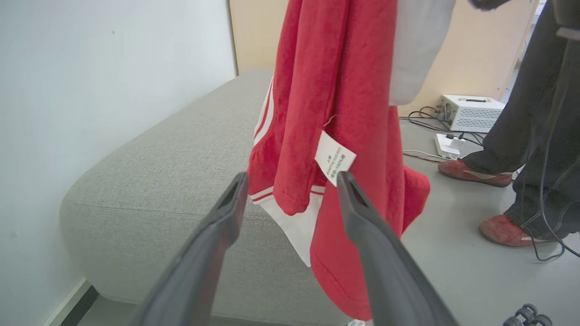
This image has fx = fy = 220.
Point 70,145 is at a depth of 44.1 cm.
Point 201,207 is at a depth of 32.4 cm.
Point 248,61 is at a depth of 110.1 cm.
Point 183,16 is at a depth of 77.4 cm.
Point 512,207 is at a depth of 63.4 cm.
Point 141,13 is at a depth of 59.1 cm.
